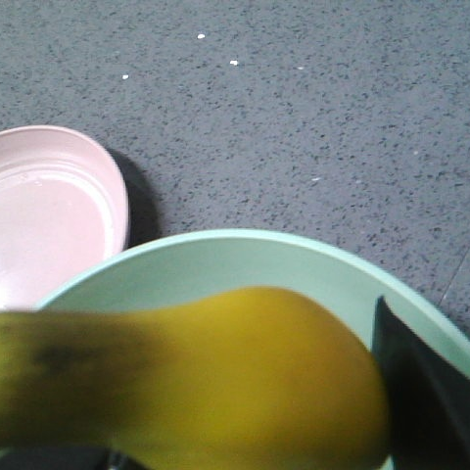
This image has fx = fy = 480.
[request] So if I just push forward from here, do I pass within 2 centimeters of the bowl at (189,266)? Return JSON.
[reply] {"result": false}
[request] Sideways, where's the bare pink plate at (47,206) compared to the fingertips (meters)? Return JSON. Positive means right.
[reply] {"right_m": -0.153}
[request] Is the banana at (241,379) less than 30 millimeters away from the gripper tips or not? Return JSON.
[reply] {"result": false}
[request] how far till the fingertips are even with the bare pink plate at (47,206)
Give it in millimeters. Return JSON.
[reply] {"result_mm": 202}
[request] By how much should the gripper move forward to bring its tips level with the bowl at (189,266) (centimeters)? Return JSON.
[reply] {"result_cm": 6.9}
